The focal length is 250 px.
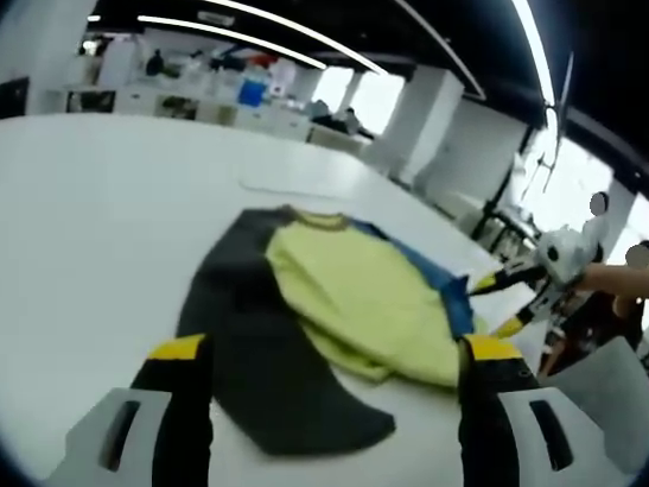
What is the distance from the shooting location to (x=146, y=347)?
151mm

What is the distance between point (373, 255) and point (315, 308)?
18.8cm

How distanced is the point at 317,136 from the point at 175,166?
94.09 inches

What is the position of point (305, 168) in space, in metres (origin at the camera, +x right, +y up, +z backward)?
(-0.058, 0.227, -0.738)

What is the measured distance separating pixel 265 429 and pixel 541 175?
88.80 inches

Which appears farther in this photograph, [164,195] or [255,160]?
[255,160]

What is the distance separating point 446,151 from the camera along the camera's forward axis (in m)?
4.314

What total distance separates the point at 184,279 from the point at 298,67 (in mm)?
7117

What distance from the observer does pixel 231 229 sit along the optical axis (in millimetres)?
335

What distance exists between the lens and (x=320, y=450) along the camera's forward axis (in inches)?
5.19

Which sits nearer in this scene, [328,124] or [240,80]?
[240,80]

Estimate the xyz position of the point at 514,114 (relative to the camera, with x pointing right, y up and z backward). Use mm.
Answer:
(3475, 2342, -3176)

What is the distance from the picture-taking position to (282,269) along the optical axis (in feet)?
0.972

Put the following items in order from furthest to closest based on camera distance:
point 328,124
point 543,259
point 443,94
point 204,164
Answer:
point 443,94
point 328,124
point 204,164
point 543,259

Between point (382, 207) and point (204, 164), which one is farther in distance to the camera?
point (382, 207)

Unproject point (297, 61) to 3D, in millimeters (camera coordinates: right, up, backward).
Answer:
(-766, 4803, -5371)

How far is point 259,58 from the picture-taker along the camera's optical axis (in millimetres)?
4989

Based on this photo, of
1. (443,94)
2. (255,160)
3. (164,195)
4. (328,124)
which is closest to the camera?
(164,195)

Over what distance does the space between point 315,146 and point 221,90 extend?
59.36 inches

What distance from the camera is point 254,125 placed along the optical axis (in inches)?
83.80

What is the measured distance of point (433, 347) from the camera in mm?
235

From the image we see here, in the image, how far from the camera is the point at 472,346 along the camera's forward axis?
3.24 inches

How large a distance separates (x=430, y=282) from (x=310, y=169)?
1.664 ft
